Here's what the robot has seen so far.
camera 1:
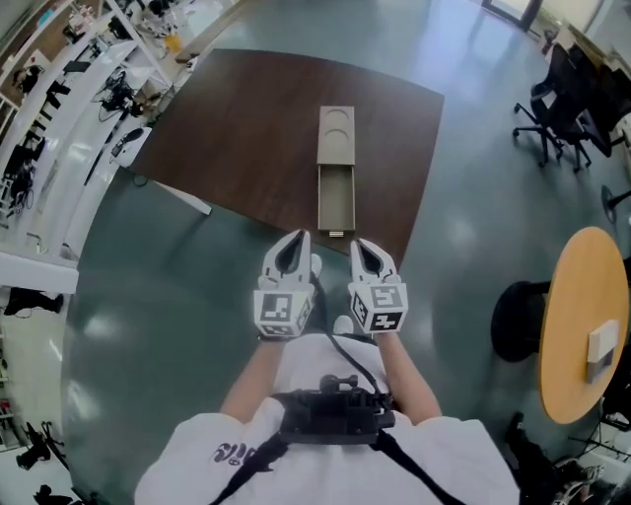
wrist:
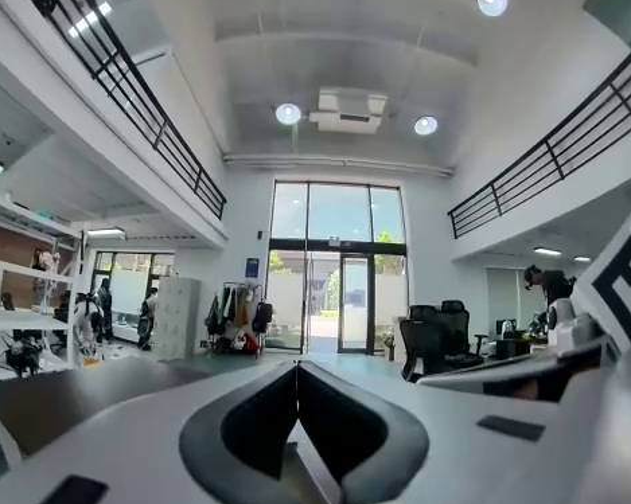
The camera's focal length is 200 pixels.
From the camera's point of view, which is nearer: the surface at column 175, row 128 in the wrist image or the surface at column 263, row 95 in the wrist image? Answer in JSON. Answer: {"answer": "surface at column 175, row 128 in the wrist image"}
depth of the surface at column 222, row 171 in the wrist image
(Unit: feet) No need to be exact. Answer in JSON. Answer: {"answer_ft": 12}
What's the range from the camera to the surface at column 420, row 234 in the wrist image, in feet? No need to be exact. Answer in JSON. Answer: {"answer_ft": 13}
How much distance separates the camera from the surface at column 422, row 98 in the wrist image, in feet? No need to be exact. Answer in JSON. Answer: {"answer_ft": 10}
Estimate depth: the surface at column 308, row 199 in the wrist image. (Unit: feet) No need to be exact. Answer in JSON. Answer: {"answer_ft": 14}
